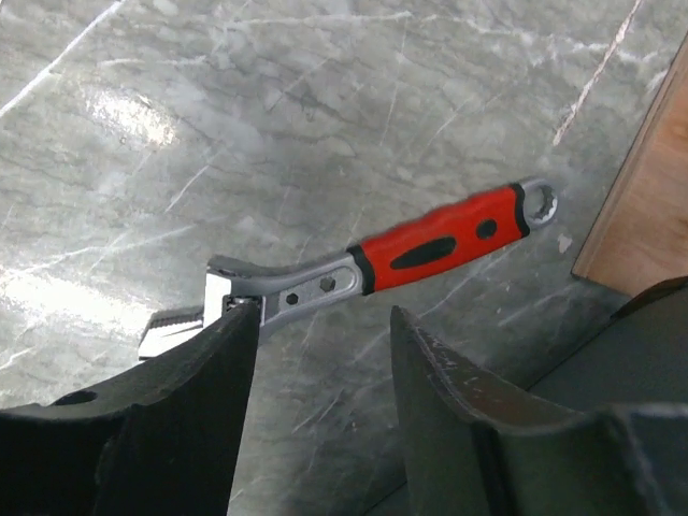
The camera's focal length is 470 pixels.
I want to know how far pixel [88, 109] is from the camera. Roughly is fine. Reply in plain English.
=> Pixel [88, 109] has a depth from the camera of 21 centimetres.
What distance separates pixel [687, 73] from the camera? Roughly is fine. Reply in plain English.
=> From where the picture was taken, pixel [687, 73] is about 28 centimetres away.
Which is closer: pixel [461, 59], pixel [226, 425]? Reply in plain English.
=> Looking at pixel [461, 59] and pixel [226, 425], the camera sits closer to pixel [226, 425].
Tell me the distance between the camera and pixel [473, 278]. Roughly is fine. Reply in plain English.
=> From the viewpoint of this photo, pixel [473, 278] is 29 centimetres away.
Tell me the distance between the camera and pixel [565, 396]. Roughly is fine. Reply in plain English.
=> From the lens, pixel [565, 396] is about 27 centimetres away.
Kindly provide the distance between pixel [687, 73] and pixel [461, 59]. Roughly is fine. Reply in plain English.
=> A string stretched from pixel [687, 73] to pixel [461, 59] would measure 15 centimetres.
